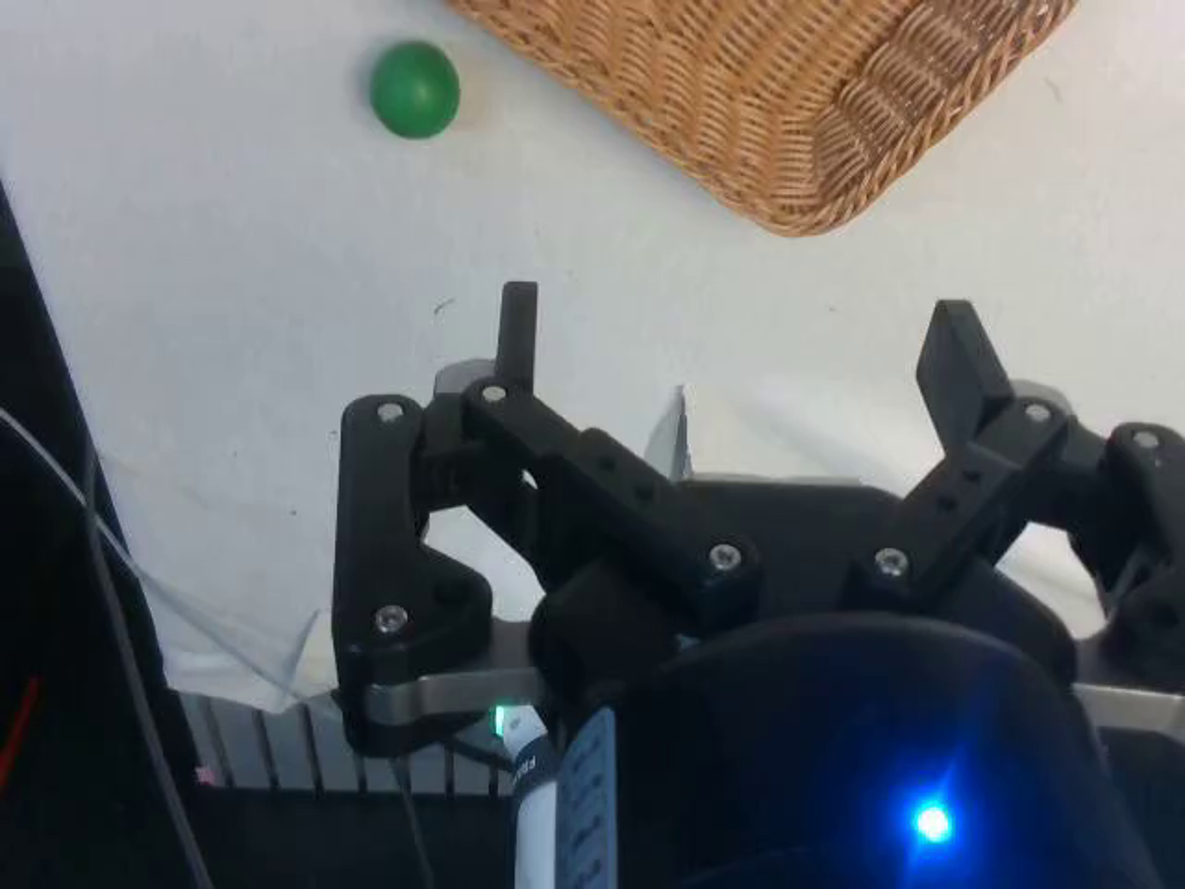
camera range to the green ball: 52.1 centimetres
the green ball aperture needed: 4.0 centimetres
